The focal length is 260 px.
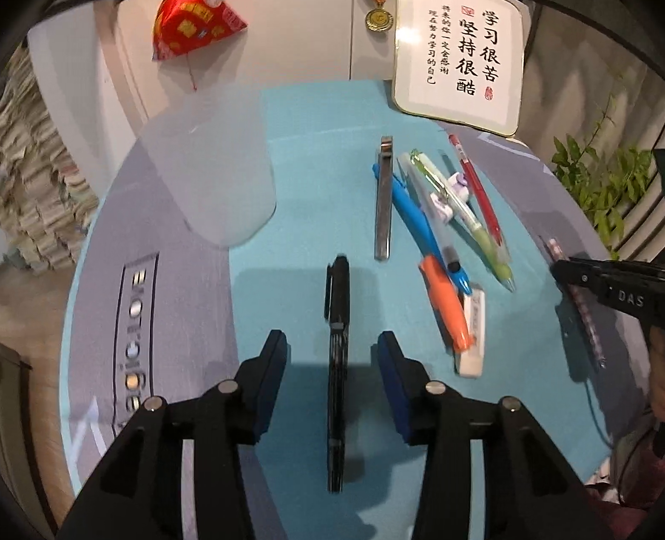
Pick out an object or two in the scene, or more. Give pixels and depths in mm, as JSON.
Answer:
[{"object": "white eraser", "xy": [476, 332], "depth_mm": 136}, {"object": "black marker", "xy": [337, 335], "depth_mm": 140}, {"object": "nail clipper", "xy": [384, 199], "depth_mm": 188}, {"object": "green pen", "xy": [462, 216], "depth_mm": 174}, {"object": "red pen", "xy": [477, 190], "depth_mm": 179}, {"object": "frosted plastic cup", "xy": [215, 173], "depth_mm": 126}]

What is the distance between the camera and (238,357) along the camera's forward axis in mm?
138

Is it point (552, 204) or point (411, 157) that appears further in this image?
point (552, 204)

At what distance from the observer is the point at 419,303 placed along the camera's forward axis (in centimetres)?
15.7

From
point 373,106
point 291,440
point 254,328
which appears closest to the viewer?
point 291,440

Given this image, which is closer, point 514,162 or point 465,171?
point 465,171

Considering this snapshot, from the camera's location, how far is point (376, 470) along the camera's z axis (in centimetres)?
10.6

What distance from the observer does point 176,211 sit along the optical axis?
199 mm

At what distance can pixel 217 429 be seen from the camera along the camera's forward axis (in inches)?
2.26

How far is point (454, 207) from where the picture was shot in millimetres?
176

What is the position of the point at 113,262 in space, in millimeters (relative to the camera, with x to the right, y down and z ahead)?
(-195, -7, 171)

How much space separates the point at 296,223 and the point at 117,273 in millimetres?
163

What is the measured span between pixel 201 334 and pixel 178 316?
0.024 metres

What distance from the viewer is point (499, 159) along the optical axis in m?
0.248

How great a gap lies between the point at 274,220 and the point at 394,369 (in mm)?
142

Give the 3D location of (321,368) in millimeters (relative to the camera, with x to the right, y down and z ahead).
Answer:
(-6, 54, 136)

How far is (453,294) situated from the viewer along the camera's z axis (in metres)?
0.142

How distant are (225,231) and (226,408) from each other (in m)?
0.125
